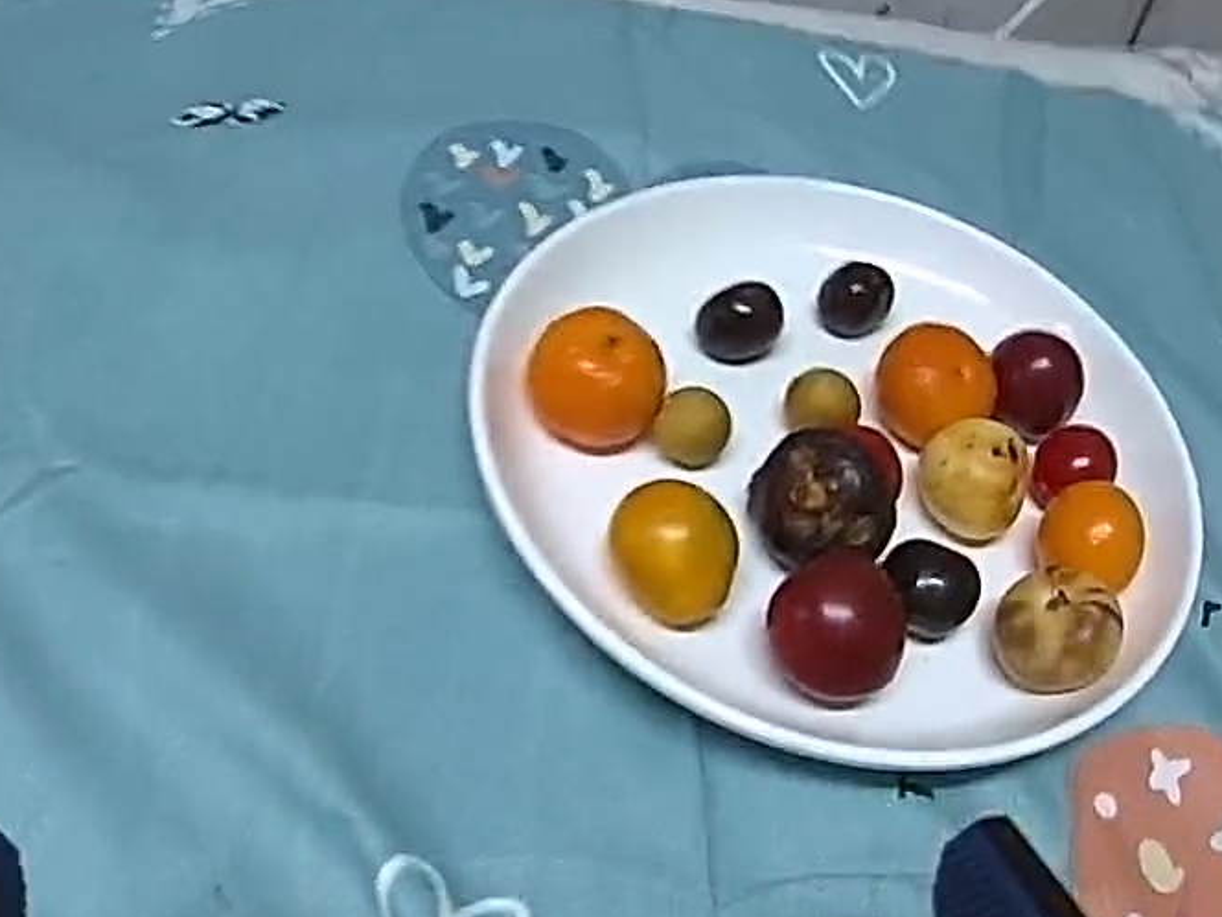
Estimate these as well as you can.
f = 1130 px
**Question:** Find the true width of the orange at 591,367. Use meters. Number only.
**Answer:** 0.044

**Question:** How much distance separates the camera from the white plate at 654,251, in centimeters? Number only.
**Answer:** 42.0

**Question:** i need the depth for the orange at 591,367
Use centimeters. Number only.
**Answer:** 35.3

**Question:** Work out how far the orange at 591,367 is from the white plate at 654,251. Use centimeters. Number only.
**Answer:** 9.1

